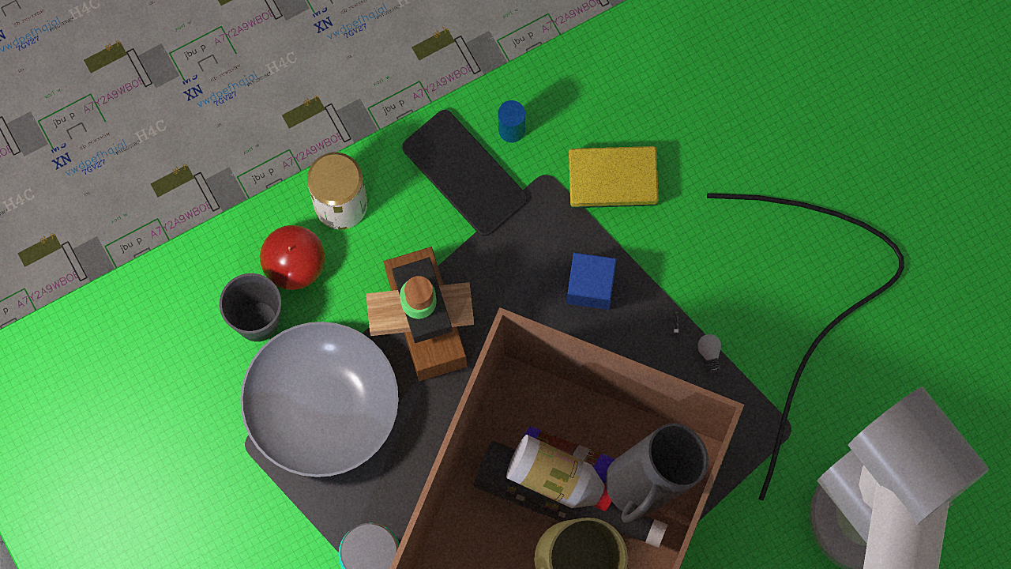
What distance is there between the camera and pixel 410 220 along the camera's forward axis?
354.0 cm

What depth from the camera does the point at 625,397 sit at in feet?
11.307

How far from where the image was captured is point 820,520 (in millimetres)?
3412

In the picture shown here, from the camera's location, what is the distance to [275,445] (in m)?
3.452

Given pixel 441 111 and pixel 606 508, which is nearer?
pixel 606 508

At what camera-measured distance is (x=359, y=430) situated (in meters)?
3.468

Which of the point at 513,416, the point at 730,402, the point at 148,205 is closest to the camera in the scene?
the point at 730,402

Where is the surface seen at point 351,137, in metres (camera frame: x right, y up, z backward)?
(-0.232, 0.222, -4.344)

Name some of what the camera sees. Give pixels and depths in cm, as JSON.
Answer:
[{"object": "cube", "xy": [591, 280], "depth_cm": 346.4}]

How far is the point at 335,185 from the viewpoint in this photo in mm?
3424

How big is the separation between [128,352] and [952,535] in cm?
102.2

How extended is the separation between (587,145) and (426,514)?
54.0 cm

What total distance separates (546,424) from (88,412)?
0.555 metres

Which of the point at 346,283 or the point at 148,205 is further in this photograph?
the point at 148,205

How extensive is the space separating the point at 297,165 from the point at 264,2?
265 mm

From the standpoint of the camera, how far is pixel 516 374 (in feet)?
11.443

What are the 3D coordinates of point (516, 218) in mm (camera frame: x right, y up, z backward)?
(14, 81, -3537)

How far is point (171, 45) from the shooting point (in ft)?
14.374
